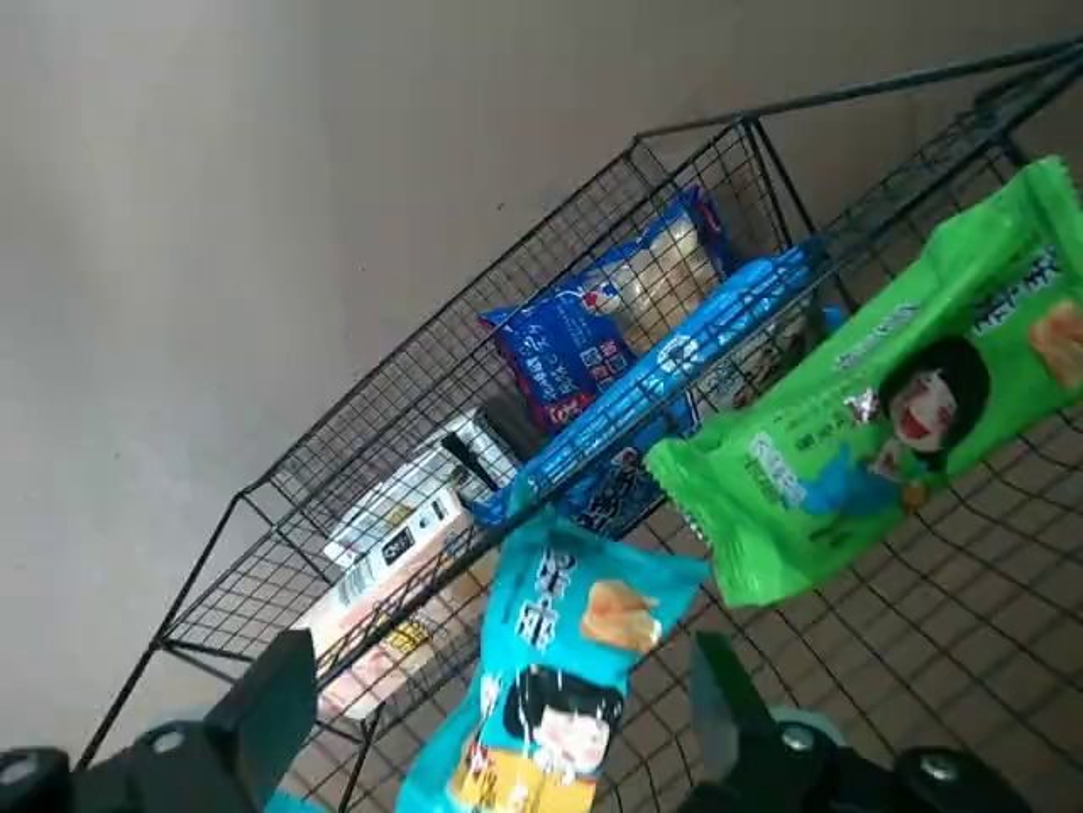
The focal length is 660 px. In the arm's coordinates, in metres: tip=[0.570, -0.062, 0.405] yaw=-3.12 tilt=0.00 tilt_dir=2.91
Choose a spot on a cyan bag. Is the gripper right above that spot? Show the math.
Cyan bag: at (542, 678)
Going straight down, the gripper lands at: (509, 627)
Gap right in the picture ≈ 0.008 m
Gap up in the picture ≈ -0.012 m
Picture right, in the arm's axes = (cos(yaw), sin(yaw)) = (cos(-3.12), sin(-3.12)) = (-1.000, -0.022)
Picture up, in the arm's axes = (-sin(yaw), cos(yaw)) = (0.022, -1.000)
Move = gap right · picture right + gap up · picture up = 0.008 · (-1.000, -0.022) + (-0.012) · (0.022, -1.000) = (-0.008, 0.012) m
New position = tip + move = (0.570, -0.062) + (-0.008, 0.012) = (0.562, -0.050) m
Length of the move = √((-0.008)² + 0.012²) = 0.014 m
Lined up (within 0.02 m)? 0.014 < 0.02, so yes
